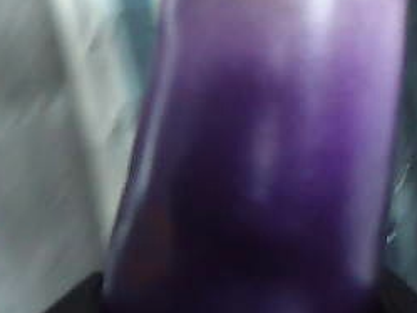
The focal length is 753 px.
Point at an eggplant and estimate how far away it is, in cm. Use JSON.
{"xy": [262, 218], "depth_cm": 9.3}
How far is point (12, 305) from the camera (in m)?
0.268
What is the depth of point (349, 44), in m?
0.097
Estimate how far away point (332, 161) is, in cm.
9.5
